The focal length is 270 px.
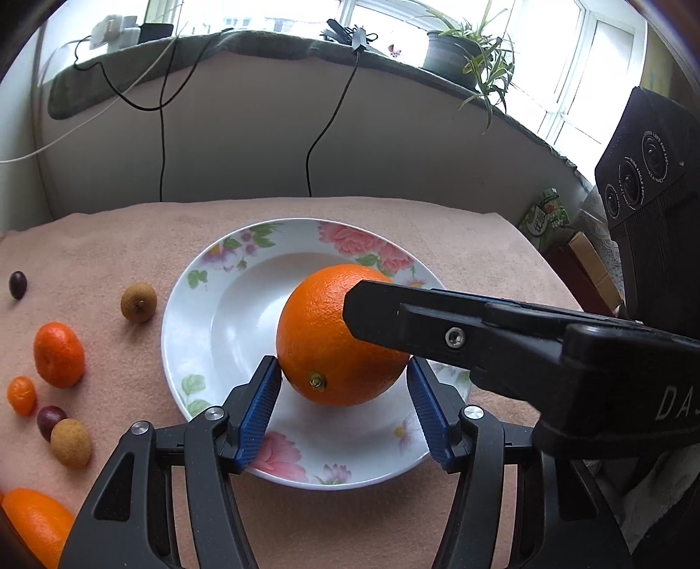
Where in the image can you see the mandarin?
(59, 355)

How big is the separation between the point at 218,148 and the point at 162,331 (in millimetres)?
317

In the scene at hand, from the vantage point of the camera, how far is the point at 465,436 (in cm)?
6.7

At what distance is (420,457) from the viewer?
100mm

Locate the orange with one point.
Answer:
(343,334)

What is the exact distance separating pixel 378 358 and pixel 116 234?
0.826ft

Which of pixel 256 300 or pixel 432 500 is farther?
pixel 256 300

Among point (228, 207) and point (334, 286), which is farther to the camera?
point (228, 207)

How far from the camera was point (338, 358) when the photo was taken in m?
0.095

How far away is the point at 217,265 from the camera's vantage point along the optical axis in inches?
6.14

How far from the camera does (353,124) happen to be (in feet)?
1.184

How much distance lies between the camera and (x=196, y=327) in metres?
0.129

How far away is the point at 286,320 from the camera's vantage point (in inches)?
4.16

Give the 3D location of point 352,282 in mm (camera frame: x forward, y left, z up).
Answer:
(110, -3, 4)

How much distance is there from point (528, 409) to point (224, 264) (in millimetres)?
246

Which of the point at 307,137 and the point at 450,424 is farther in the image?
the point at 307,137

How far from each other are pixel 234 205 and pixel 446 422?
261 mm

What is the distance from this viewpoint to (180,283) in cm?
13.3

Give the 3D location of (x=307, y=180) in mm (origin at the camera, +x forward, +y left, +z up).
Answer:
(397, 59, 174)

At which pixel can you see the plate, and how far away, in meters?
(192, 333), 0.125 meters

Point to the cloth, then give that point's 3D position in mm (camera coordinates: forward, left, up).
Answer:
[393,219], at (293, -55, 81)
